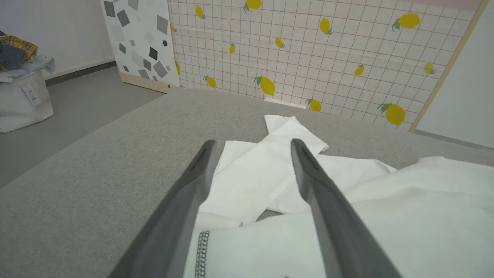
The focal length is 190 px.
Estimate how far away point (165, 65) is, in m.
1.133
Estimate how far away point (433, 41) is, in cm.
62.3
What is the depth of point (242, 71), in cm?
97.0
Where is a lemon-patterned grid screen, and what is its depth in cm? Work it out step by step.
Pixel: (308, 58)
Edges: (172, 37), (444, 70)
Size in the image = √((444 − 172)² + (70 − 37)²) = 274 px
Real size ≈ 120.7 cm
Distance from the camera = focal length × real size ÷ size in the image = 190 × 120.7 ÷ 274 = 83.7 cm
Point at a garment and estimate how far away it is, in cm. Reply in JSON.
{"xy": [386, 216], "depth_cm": 19.0}
